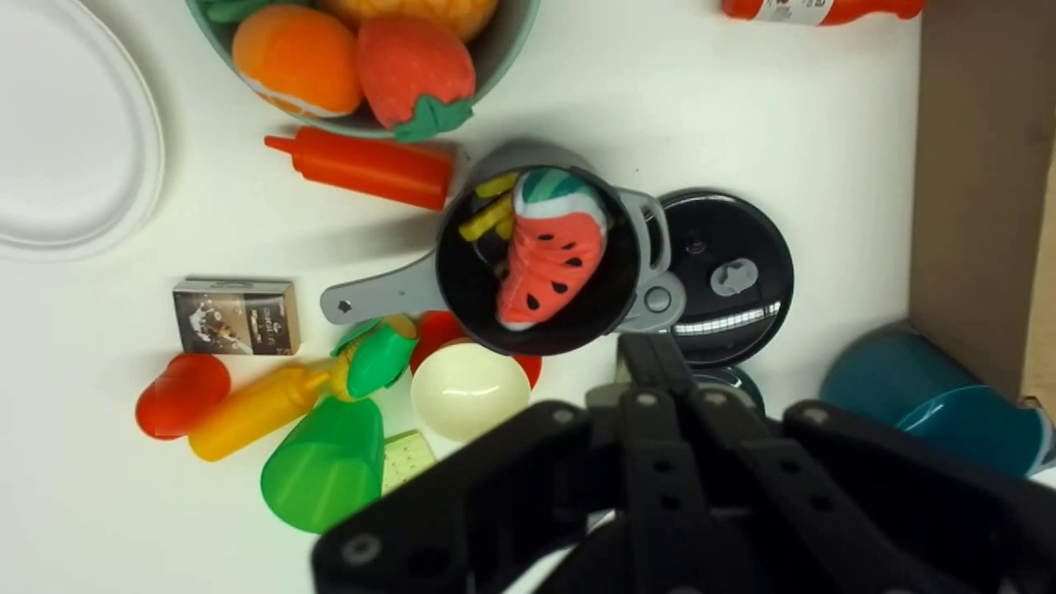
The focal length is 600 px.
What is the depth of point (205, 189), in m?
0.396
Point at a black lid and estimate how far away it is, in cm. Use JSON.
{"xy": [735, 230], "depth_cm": 39.7}
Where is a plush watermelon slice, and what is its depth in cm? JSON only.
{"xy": [552, 264], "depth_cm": 35.1}
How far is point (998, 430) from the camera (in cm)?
40.1
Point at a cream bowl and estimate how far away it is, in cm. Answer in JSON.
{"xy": [471, 388], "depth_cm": 43.7}
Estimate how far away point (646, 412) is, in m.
0.122
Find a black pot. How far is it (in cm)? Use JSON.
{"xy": [462, 289], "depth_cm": 36.7}
